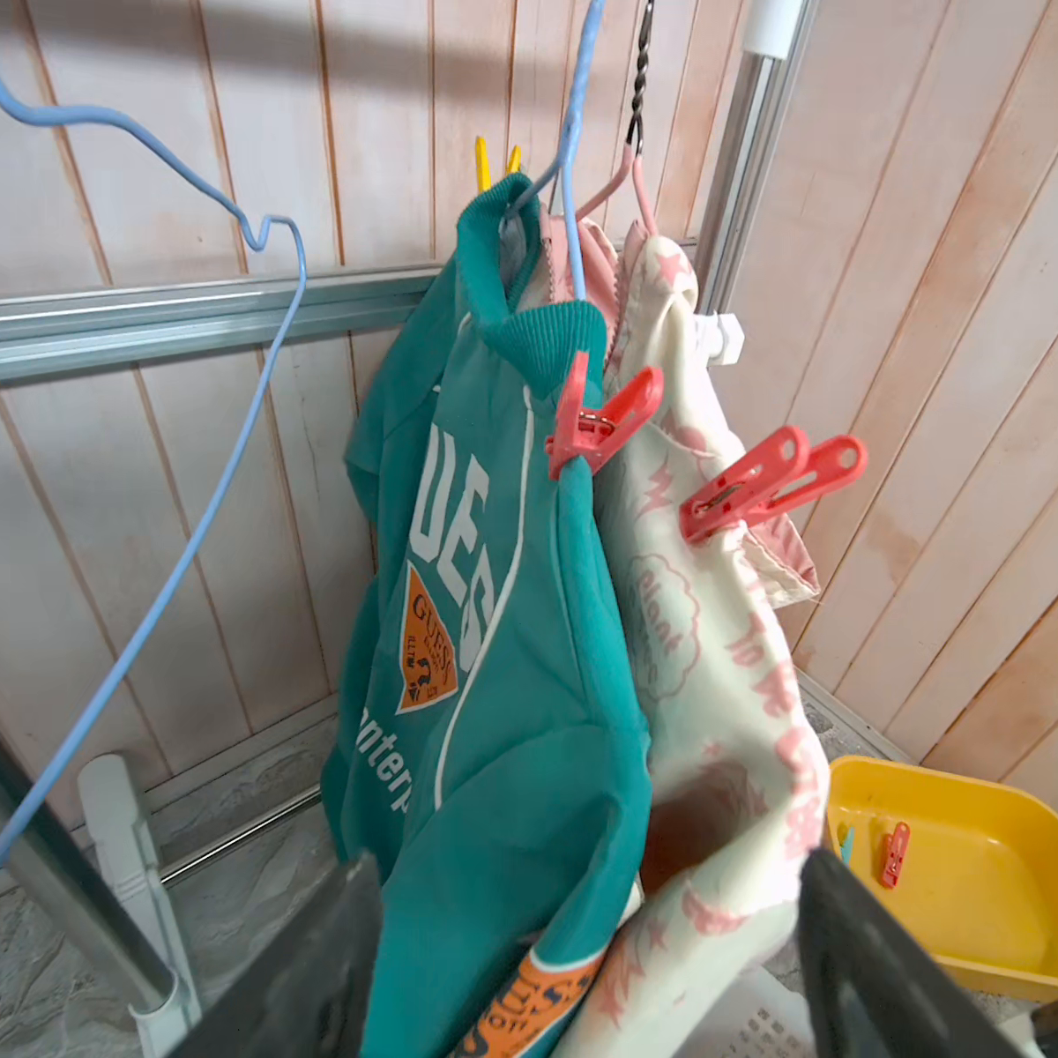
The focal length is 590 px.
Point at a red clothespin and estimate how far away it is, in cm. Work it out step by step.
Position in the image: (593, 435)
Opposite edges: (557, 408), (634, 433)
Span in pixels = sqrt((634 - 557)^2 + (433 - 408)^2) = 81 px
Actual span ≈ 2.3 cm
Distance from the camera = focal length * actual span / span in pixels = 590 * 2.3 / 81 = 16.8 cm
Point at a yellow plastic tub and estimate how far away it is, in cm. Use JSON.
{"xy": [1004, 901], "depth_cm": 54.2}
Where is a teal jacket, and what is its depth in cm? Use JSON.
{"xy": [488, 777], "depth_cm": 20.3}
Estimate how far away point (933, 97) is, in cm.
50.3
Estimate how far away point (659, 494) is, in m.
0.190
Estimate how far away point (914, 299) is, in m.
0.563
